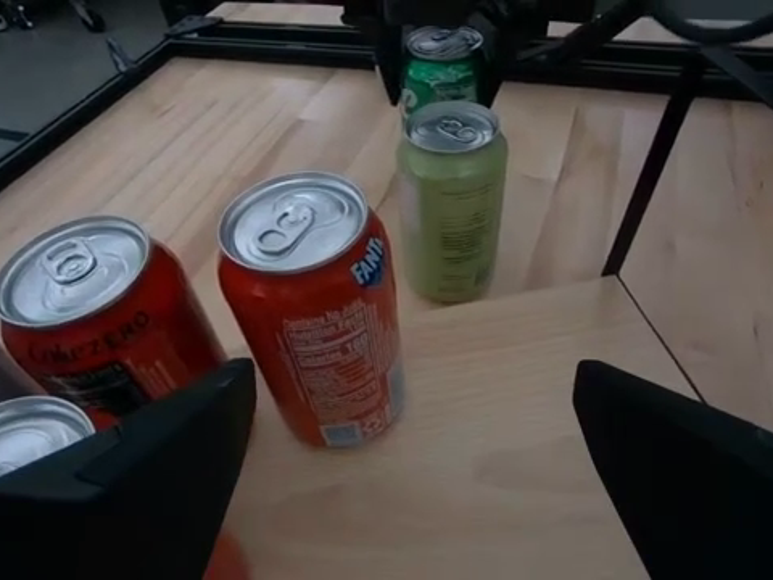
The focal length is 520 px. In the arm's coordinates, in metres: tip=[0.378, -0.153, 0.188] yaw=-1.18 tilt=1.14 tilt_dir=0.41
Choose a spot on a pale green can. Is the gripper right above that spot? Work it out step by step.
Pale green can: pixel (453, 203)
Spot straight below the gripper: below the picture
Error right in the picture ≈ 0.032 m
Error up in the picture ≈ 0.185 m
Picture right, in the arm's axes = (cos(yaw), sin(yaw)) = (cos(-1.18), sin(-1.18)) = (0.381, -0.925)
Picture up, in the arm's axes = (-sin(yaw), cos(yaw)) = (0.925, 0.381)
Move = error right × picture right + error up × picture up = 0.032 × (0.381, -0.925) + 0.185 × (0.925, 0.381) = (0.183, 0.041) m
Goal = tip + move = (0.378, -0.153) + (0.183, 0.041) = (0.561, -0.112) m
Length of the move = √(0.183² + 0.041²) = 0.188 m
Lined up (within 0.02 m)? 0.188 ≥ 0.02, so no
